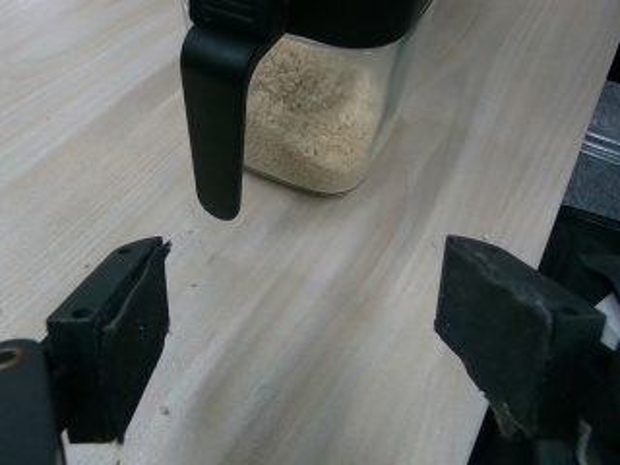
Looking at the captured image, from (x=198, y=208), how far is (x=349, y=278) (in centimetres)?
6.4

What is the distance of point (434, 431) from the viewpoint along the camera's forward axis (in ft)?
0.411

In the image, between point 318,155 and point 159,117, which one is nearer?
point 318,155

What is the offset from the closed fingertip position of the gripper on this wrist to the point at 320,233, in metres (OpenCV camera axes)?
(0.005, -0.007, 0.047)

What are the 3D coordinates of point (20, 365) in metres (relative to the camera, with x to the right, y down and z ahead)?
(-0.043, 0.020, 0.058)

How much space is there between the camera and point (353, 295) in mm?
148

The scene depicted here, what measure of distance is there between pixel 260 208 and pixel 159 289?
80mm

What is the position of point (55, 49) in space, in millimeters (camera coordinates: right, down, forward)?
(-137, -99, 213)

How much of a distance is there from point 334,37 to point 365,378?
9.8 centimetres

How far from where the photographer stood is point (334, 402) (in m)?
0.127

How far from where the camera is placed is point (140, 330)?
0.077 metres

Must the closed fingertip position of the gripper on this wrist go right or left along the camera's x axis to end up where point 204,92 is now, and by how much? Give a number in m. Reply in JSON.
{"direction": "left", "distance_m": 0.026}

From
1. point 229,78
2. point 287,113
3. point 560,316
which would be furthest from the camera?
point 287,113

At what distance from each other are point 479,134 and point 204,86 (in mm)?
141

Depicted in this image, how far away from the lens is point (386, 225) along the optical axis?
16.5cm

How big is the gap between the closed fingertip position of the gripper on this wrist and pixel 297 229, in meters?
0.048

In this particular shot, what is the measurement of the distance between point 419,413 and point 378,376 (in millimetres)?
15

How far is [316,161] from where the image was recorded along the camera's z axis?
15.6 cm

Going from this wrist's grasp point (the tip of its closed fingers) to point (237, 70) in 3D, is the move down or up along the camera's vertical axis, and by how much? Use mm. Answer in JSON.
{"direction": "up", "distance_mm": 46}

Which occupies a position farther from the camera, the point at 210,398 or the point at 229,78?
the point at 210,398

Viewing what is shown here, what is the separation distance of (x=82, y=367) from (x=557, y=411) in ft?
0.247

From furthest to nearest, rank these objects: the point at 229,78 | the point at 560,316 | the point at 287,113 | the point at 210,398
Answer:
the point at 287,113
the point at 210,398
the point at 229,78
the point at 560,316

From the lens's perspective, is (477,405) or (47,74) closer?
(477,405)

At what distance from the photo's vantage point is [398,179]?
179 millimetres

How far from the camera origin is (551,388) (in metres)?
0.069

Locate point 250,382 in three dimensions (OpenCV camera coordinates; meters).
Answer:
(-0.018, 0.046, 0.128)

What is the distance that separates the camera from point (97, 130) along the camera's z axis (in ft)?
0.597
